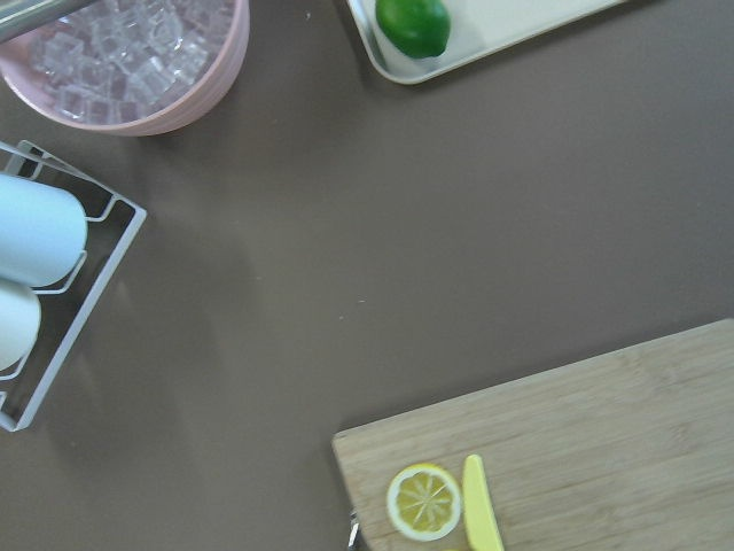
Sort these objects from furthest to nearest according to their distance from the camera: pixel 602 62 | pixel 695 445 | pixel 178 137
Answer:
pixel 178 137
pixel 602 62
pixel 695 445

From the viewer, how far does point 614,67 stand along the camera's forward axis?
0.435 meters

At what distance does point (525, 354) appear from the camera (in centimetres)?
42.9

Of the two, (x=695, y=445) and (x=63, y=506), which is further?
(x=63, y=506)

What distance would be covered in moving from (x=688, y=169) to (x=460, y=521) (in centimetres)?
33.0

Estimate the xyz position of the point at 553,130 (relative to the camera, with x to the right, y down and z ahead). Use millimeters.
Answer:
(152, -122, 437)

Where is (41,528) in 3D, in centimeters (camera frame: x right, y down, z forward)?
(-28.5, 21.9, 46.4)

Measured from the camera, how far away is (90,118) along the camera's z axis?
40.8 centimetres

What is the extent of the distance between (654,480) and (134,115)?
481 mm

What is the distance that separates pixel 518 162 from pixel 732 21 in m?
0.204

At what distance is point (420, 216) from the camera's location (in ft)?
1.460

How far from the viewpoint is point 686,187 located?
0.424m

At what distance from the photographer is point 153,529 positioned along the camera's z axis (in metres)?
0.453

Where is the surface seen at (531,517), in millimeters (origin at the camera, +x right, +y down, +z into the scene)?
(125, 182, 406)

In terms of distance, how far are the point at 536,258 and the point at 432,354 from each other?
114mm

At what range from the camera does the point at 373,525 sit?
0.417m

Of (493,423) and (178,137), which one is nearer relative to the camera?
(493,423)

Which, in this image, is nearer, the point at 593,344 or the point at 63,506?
the point at 593,344

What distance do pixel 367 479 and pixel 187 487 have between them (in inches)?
6.18

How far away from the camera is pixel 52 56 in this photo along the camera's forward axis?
0.411 m

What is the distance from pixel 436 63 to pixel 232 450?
1.207 feet

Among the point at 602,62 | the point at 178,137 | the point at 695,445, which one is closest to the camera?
the point at 695,445

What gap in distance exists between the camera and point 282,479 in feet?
1.456
